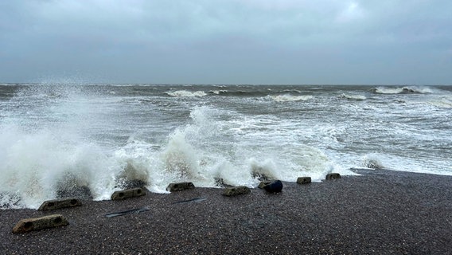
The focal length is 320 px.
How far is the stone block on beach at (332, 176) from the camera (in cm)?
560.9
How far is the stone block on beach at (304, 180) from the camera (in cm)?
526.6
